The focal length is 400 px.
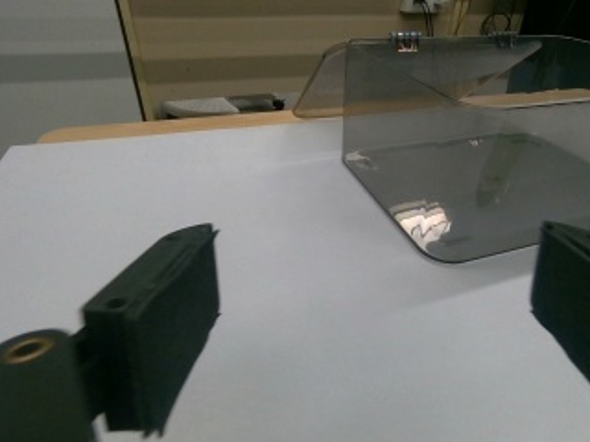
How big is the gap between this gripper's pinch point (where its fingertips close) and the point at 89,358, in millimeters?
72

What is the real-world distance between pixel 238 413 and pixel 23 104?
55.24 inches

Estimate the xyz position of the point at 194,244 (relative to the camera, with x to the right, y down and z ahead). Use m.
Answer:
(-0.021, 0.005, 0.089)

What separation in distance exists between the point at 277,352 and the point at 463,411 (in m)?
0.085

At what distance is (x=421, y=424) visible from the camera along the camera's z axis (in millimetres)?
157

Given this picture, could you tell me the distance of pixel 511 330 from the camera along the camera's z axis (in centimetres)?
19.4

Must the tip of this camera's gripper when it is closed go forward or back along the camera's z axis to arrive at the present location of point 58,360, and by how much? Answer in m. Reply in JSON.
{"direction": "back", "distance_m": 0.051}

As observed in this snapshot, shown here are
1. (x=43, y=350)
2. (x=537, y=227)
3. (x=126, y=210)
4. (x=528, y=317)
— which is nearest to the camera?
(x=43, y=350)

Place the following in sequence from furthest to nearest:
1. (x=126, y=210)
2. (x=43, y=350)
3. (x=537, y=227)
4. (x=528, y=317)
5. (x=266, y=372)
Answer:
(x=126, y=210) > (x=537, y=227) > (x=528, y=317) > (x=266, y=372) > (x=43, y=350)

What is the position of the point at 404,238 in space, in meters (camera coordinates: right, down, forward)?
(0.073, 0.012, 0.259)

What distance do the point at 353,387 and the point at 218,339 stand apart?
0.224 ft

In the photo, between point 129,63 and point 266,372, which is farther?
point 129,63

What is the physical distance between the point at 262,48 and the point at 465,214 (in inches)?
51.24

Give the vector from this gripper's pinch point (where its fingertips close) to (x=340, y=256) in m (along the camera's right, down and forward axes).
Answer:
(0.007, 0.015, 0.133)

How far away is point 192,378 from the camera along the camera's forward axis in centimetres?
18.0

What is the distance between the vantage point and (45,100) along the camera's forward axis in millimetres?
1268

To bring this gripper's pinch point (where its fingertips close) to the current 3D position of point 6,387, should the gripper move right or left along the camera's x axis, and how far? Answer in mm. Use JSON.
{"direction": "left", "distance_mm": 59}

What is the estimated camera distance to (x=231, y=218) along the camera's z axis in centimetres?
28.2

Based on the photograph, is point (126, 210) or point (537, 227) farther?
point (126, 210)

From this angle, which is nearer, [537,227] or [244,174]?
[537,227]

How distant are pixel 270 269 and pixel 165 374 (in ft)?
0.541

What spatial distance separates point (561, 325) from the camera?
8.1 centimetres

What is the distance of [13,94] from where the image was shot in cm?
123.8

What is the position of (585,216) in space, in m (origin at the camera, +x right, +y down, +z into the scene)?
(0.194, -0.003, 0.249)

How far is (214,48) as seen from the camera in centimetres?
132.6

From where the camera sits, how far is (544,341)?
18.8cm

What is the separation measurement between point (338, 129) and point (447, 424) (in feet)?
1.024
